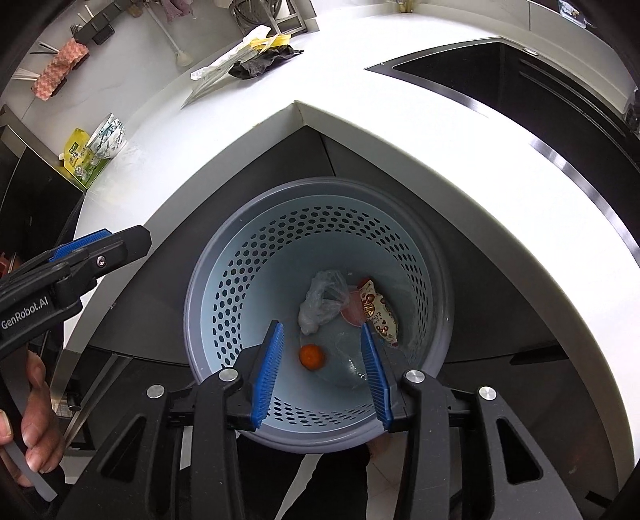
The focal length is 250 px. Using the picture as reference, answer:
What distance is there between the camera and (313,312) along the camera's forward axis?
0.415 m

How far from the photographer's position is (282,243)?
12.83 inches

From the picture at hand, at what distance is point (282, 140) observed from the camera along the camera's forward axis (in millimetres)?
246

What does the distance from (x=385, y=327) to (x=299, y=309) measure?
0.510 ft

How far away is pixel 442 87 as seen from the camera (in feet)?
0.550

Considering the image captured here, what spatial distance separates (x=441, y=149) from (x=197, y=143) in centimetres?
26.5

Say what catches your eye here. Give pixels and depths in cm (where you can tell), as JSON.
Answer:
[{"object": "grey-rimmed perforated waste basket", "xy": [436, 256], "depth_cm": 18.1}, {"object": "printed snack wrapper", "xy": [380, 312], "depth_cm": 39.1}, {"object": "orange fruit", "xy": [311, 357], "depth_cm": 42.2}, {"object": "crumpled clear bag", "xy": [322, 302]}]

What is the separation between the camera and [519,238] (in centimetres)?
10.3

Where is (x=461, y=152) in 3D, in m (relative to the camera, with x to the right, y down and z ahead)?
(0.095, -0.082, 0.133)

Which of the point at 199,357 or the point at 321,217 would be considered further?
the point at 321,217

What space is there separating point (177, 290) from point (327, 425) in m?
0.267

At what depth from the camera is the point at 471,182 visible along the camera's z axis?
0.404 ft

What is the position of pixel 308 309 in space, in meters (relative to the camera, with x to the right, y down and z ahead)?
(-0.022, 0.062, 0.415)

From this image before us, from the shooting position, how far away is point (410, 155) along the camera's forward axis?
0.472 feet

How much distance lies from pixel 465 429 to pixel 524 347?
20.1 centimetres

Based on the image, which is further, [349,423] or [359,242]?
[359,242]

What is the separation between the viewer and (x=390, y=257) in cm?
28.9

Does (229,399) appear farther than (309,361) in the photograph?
No
